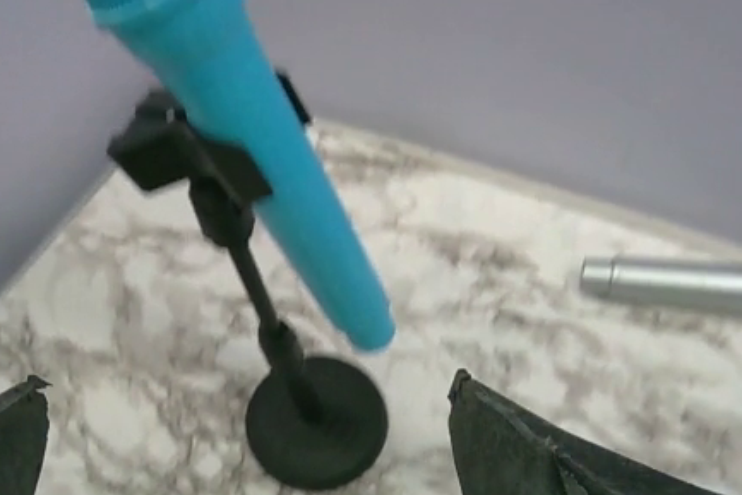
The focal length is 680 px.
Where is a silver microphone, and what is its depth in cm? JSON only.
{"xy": [705, 283], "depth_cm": 47.8}
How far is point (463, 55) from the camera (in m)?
0.535
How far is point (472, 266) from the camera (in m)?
0.565
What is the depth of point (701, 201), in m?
0.510
